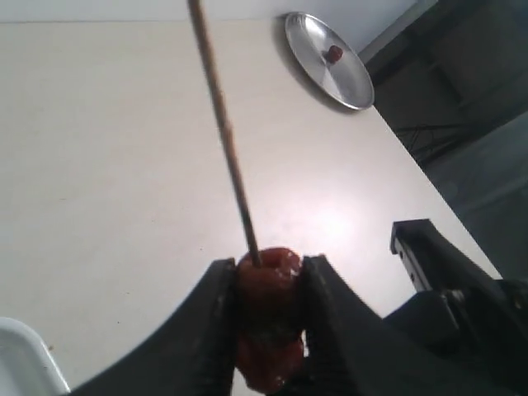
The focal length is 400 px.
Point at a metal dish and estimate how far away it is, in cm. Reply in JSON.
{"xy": [325, 57], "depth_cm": 69.0}
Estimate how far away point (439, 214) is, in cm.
66.2
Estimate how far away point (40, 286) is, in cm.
25.0
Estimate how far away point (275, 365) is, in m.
0.107
